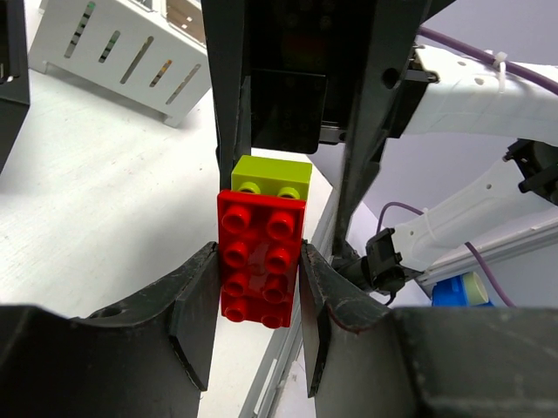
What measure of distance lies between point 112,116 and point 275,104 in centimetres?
32.7

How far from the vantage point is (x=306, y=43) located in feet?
0.541

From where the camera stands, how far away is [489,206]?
404 mm

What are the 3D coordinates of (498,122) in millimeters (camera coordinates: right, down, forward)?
(196, -78, 293)

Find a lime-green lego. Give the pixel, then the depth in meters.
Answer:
(272, 178), 0.133 meters

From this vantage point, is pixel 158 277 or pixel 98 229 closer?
pixel 98 229

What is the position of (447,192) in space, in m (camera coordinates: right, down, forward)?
(0.392, -0.045, 0.761)

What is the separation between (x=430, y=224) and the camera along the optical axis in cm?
46.9

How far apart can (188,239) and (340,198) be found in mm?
317

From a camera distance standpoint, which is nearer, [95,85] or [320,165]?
[95,85]

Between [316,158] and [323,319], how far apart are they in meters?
0.743

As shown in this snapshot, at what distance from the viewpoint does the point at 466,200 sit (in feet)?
1.403

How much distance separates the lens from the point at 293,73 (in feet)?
0.573

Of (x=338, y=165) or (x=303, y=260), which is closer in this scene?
(x=303, y=260)

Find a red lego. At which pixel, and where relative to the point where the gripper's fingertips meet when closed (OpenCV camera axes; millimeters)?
[262,271], offset (1, 7, -12)

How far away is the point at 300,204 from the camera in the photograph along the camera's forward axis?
0.122 metres

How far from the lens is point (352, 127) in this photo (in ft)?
0.485

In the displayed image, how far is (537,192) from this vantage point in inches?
14.24

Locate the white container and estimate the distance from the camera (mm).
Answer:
(132, 52), 387 mm

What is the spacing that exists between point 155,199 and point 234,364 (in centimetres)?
22.0
